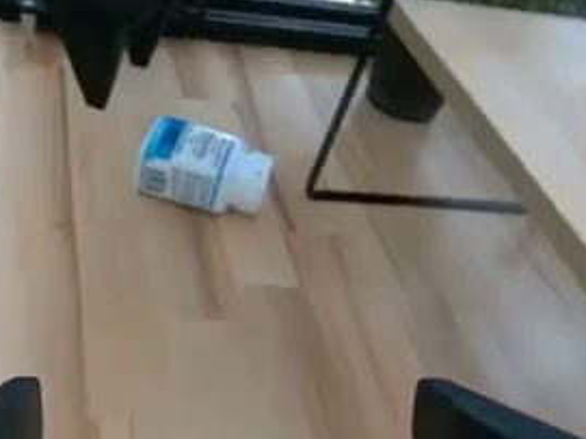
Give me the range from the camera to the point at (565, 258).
The distance from the camera to the point at (565, 258) is 29.0cm.
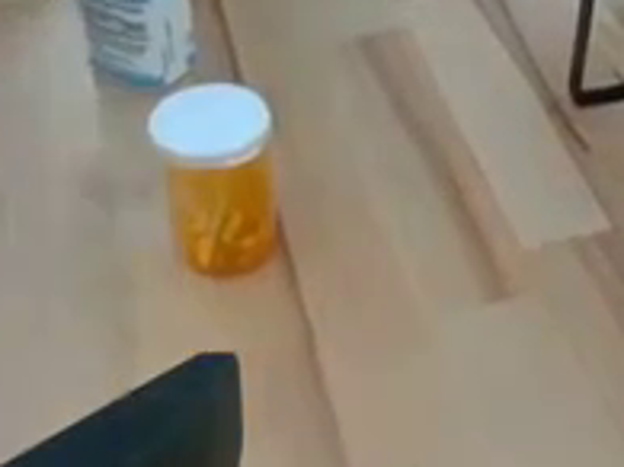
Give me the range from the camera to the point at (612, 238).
The distance from the camera to the point at (612, 238) is 42.8cm.
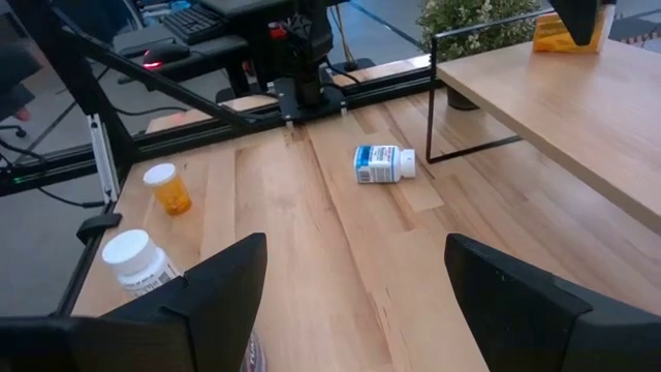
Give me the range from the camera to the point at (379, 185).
The distance from the camera to the point at (379, 185) is 47.7cm.
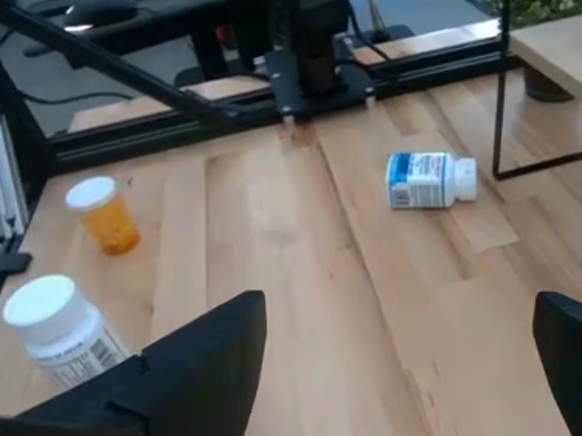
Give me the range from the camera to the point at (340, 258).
The distance from the camera to the point at (340, 258) is 44.5cm.
